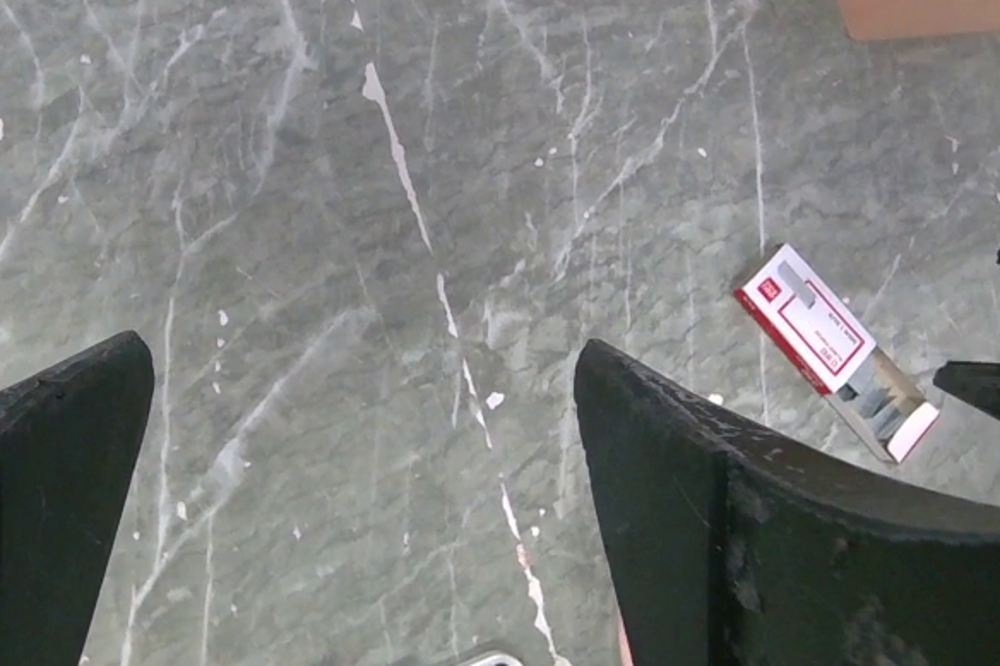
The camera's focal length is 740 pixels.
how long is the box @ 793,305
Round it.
About 12 centimeters
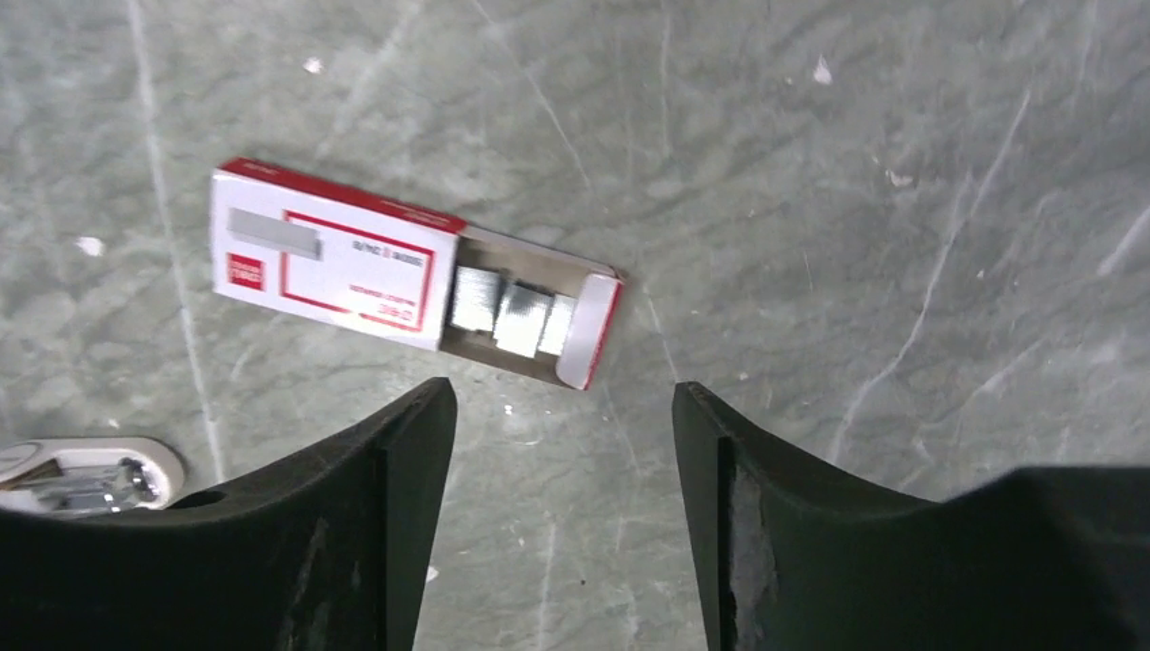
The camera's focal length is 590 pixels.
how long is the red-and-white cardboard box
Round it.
About 12 centimeters
